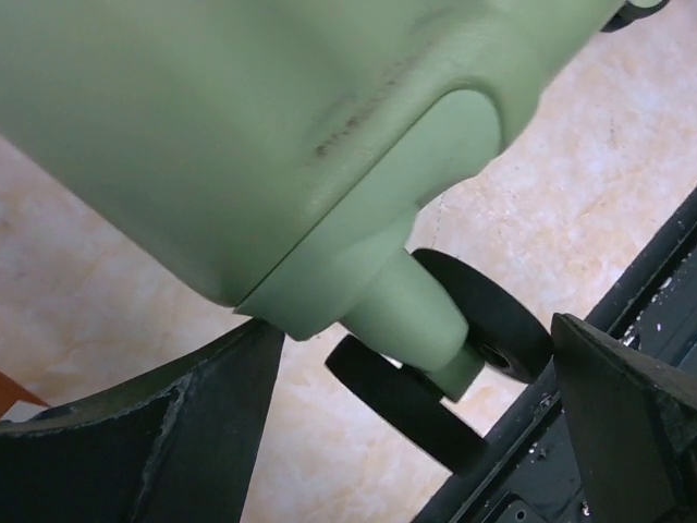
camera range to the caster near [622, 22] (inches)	15.0
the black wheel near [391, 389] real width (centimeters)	1.4
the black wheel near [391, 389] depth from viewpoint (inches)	4.9
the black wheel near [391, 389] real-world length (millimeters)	49
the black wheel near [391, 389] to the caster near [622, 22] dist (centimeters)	38.7
